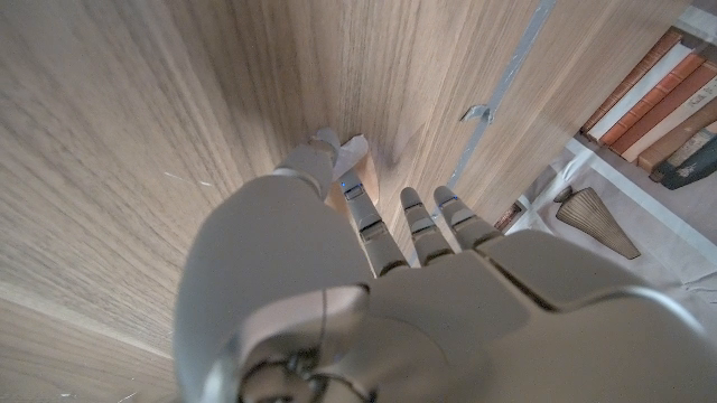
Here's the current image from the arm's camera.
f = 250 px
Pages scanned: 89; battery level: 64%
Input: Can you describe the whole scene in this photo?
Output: A grey robotic hand with jointed fingers reaches toward a wood-grain surface, with its thumb and a finger close together around a small pale item. A strip of grey tape or trim runs along the surface. On the right are white shelves holding a row of books, mostly reddish-brown, and a tan, ribbed, fan-like object.
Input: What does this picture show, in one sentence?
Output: It shows a grey robot hand pinching something small and pale against a wood-grain surface, with shelves of books off to the right.
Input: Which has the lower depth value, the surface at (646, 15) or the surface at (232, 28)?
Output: The surface at (232, 28)
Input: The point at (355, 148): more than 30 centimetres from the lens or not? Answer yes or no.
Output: No
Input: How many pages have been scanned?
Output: 89 pages
